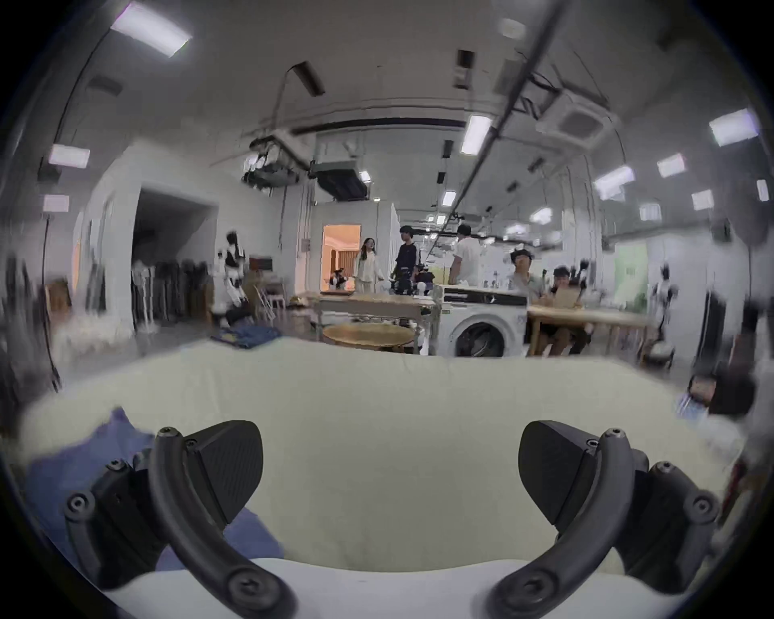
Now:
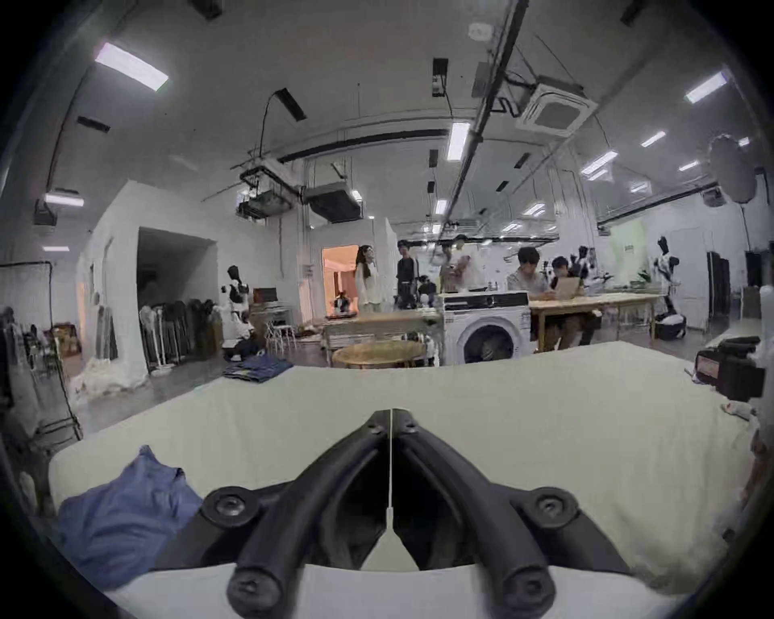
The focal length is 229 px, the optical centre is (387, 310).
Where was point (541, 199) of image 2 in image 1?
[550, 205]
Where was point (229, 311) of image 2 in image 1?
[223, 277]
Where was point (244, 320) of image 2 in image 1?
[237, 287]
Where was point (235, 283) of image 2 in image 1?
[232, 249]
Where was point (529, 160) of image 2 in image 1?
[543, 165]
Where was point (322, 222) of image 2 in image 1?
[327, 199]
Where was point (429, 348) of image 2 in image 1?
[420, 337]
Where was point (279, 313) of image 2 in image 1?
[273, 283]
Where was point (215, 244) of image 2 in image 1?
[217, 208]
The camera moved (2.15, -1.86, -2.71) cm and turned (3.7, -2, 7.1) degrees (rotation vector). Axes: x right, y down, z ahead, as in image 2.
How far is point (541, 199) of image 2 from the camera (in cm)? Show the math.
Same point in image 1: (550, 205)
Lens distortion: too large to triangulate
Estimated depth ≈ 596.7 cm
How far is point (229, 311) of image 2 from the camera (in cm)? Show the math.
Same point in image 1: (223, 277)
Lens distortion: too large to triangulate
Estimated depth ≈ 311.0 cm
